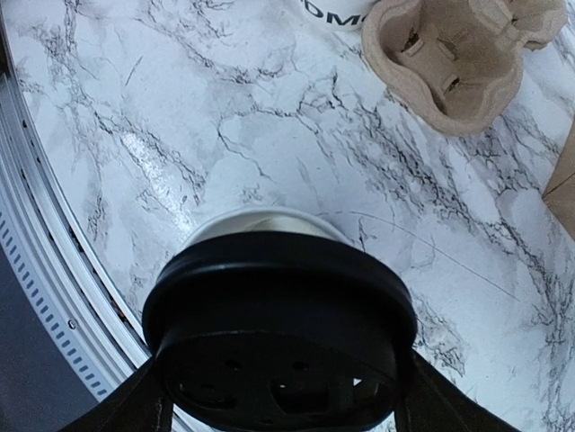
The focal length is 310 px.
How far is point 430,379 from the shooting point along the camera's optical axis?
0.070m

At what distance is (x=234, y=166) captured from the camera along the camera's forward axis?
226 mm

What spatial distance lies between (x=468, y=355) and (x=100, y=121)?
38.8 cm

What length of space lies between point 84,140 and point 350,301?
26.7 cm

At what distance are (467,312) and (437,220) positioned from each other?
0.088 meters

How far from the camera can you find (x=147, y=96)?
8.93 inches

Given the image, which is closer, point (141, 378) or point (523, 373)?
point (141, 378)

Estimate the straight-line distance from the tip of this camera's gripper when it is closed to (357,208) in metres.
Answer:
0.151

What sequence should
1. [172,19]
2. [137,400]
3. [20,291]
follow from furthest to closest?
1. [20,291]
2. [172,19]
3. [137,400]

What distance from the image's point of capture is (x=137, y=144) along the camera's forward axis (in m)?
0.230

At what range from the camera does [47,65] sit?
9.12 inches

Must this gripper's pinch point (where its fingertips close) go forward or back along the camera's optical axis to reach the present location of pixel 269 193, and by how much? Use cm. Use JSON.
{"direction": "forward", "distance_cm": 13.3}

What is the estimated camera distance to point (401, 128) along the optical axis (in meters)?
0.215

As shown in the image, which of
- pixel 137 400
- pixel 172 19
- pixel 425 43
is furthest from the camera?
pixel 172 19

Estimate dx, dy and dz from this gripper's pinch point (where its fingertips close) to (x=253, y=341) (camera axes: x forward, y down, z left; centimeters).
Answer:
(-3.4, -2.6, 0.7)

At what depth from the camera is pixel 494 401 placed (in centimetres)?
22.7

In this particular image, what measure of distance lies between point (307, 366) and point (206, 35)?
24.6 cm

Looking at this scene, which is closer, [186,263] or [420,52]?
[186,263]

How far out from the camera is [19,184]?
24.6 cm

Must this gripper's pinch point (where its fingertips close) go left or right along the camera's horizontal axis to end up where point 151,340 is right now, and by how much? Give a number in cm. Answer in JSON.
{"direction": "left", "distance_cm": 4.0}

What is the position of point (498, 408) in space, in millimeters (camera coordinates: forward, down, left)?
(227, 207, -232)

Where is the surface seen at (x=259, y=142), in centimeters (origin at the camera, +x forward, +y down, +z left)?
(22.4, -5.2, 1.5)

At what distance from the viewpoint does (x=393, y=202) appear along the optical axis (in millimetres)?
220

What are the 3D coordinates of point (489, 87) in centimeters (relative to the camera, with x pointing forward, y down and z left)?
(15.8, -8.1, -13.5)

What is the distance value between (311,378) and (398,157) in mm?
188

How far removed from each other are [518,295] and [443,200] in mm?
125
